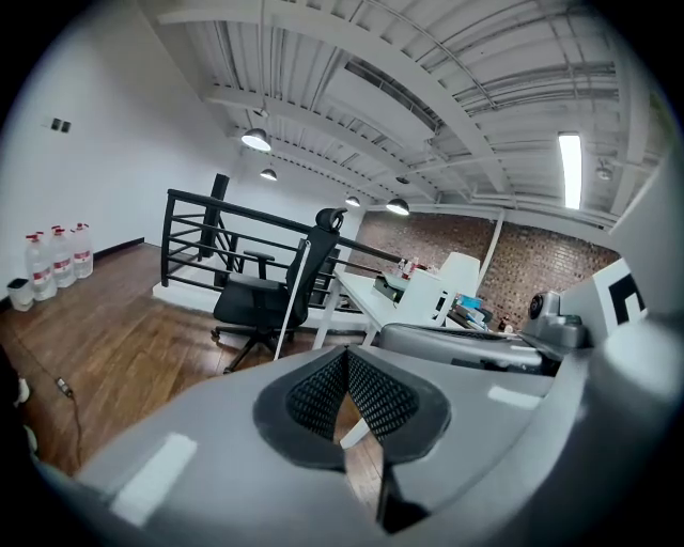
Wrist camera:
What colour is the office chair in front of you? The office chair is black.
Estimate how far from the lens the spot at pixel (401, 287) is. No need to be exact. Its depth is about 0.8 m.
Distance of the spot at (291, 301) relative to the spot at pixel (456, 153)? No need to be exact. roughly 3.3 m
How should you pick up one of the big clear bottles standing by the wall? Grip it firmly and keep it upright.
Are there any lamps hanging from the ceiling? Yes, several are hanging there.
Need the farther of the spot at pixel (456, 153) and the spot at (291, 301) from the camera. The farther one is the spot at pixel (456, 153).
